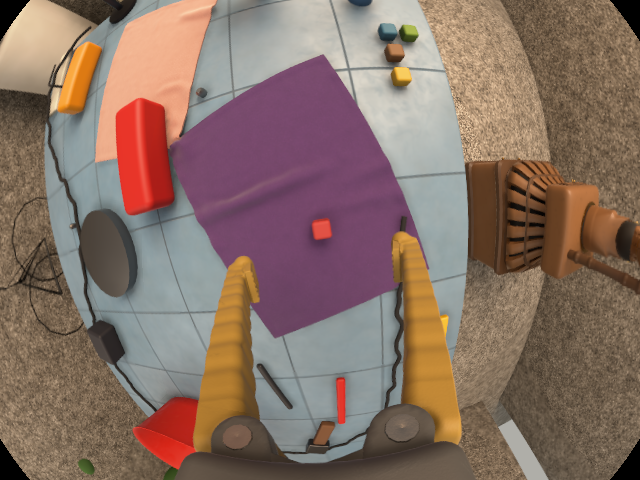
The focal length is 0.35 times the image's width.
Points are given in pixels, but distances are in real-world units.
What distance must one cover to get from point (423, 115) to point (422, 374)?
47.7 cm

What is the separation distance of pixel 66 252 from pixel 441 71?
51.68 inches

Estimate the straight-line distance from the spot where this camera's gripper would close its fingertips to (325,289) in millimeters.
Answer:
256

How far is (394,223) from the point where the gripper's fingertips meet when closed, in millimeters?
259

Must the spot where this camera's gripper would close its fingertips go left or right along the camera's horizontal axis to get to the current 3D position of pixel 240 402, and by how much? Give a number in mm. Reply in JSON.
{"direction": "left", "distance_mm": 32}

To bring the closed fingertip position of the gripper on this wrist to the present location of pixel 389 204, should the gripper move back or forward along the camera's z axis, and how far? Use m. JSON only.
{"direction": "forward", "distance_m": 0.196}

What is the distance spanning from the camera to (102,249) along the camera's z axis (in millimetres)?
417

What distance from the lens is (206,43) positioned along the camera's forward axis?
0.338 meters

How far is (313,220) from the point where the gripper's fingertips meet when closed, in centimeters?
21.6

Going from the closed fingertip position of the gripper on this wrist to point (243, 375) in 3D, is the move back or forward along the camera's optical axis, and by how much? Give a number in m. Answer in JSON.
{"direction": "back", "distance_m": 0.150}

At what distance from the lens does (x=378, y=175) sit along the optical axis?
1.359 feet

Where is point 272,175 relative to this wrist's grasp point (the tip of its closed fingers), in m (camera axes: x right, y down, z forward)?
(-0.094, -0.147, 0.184)

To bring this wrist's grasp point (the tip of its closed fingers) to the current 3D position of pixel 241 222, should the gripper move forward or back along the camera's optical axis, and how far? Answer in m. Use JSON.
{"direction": "forward", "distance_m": 0.208}

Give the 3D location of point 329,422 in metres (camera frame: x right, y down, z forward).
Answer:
(0.032, 0.624, 0.601)

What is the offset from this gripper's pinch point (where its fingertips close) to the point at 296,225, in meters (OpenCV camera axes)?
(-0.049, -0.052, 0.209)

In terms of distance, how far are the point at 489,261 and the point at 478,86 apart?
1.079 m

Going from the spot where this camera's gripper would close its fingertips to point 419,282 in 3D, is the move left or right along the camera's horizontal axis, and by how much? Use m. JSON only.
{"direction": "right", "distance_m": 0.057}

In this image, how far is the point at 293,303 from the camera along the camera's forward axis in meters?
0.484

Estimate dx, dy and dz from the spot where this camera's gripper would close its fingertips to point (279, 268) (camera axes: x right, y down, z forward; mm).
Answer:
(-87, 36, 231)

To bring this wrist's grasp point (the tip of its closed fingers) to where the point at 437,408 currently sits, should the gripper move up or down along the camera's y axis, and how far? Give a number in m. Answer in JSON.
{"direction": "down", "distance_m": 0.026}
